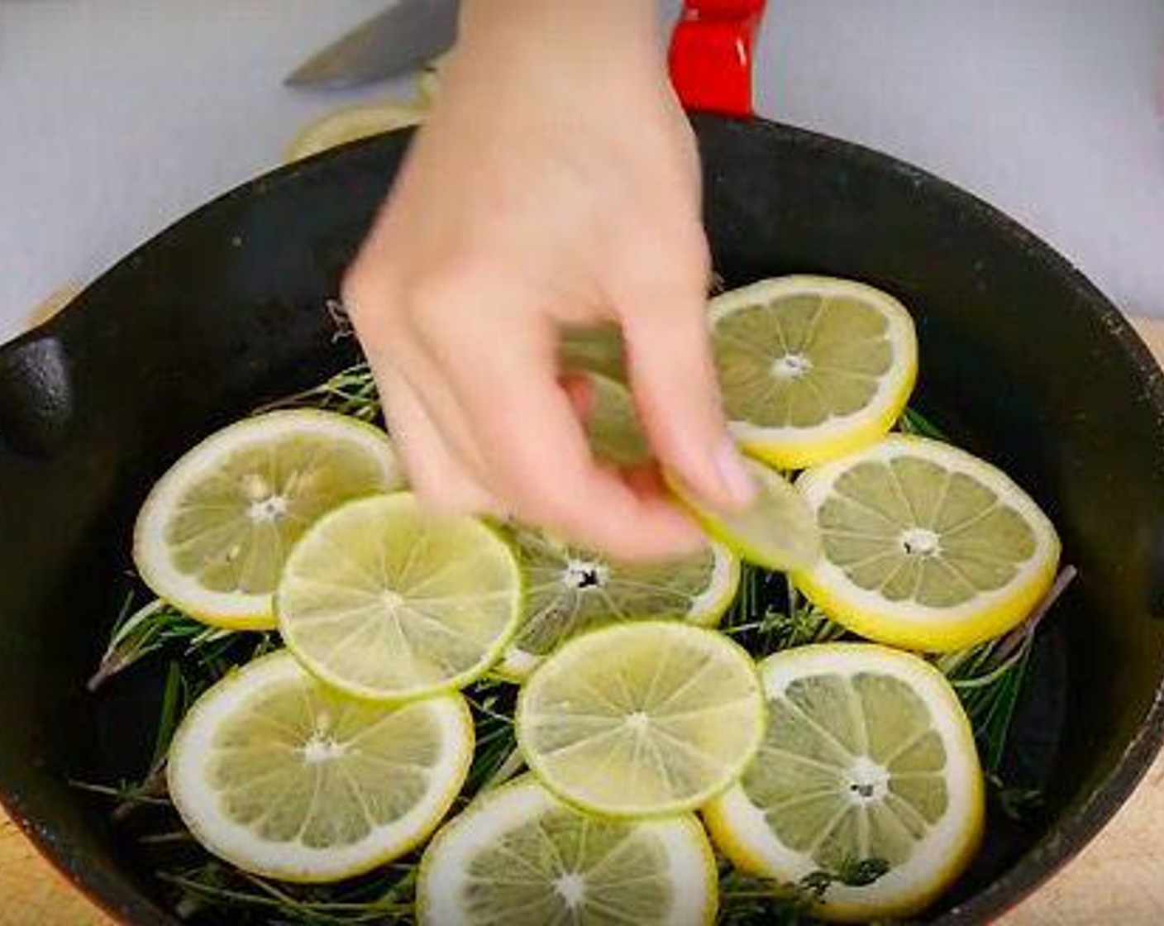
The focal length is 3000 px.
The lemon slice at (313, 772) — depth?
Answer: 599 millimeters
